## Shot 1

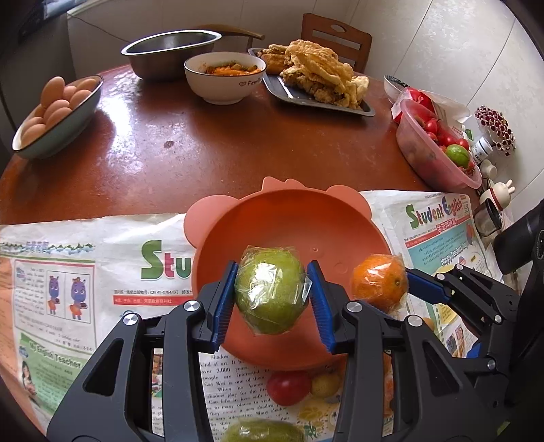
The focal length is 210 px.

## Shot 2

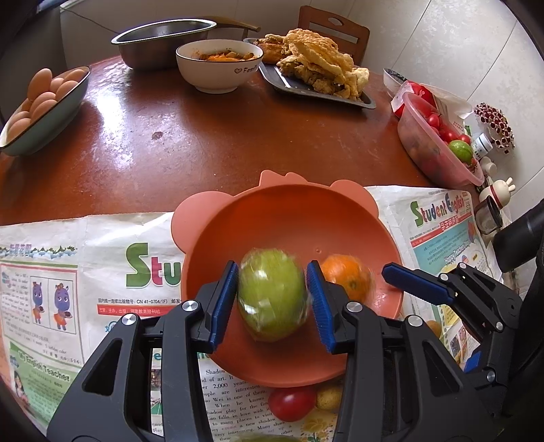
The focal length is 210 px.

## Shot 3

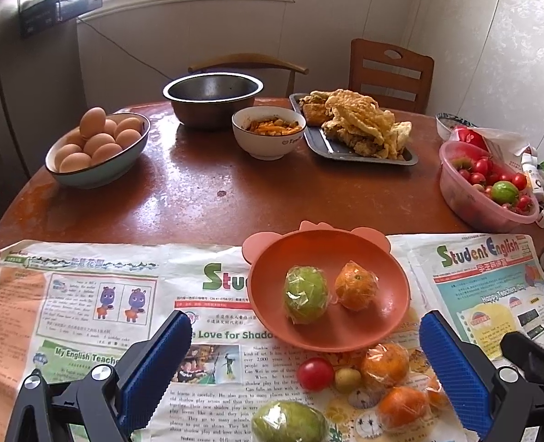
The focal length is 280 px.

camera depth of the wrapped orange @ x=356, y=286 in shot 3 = 23.3 cm
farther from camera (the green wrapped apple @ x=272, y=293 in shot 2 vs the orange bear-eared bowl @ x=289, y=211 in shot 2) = The orange bear-eared bowl
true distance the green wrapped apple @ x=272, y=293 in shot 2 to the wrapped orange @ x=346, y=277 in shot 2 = 4.5 cm
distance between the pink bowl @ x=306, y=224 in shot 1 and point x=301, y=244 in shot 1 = 1.7 cm
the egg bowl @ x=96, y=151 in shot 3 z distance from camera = 34.0 cm
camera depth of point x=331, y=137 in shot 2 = 23.6 cm
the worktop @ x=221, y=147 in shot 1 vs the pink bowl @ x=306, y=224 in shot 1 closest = The pink bowl
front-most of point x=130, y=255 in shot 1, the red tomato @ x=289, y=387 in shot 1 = The red tomato @ x=289, y=387 in shot 1
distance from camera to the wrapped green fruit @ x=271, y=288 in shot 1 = 9.0 cm
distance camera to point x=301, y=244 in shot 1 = 17.0 cm
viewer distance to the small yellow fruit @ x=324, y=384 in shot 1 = 10.4 cm
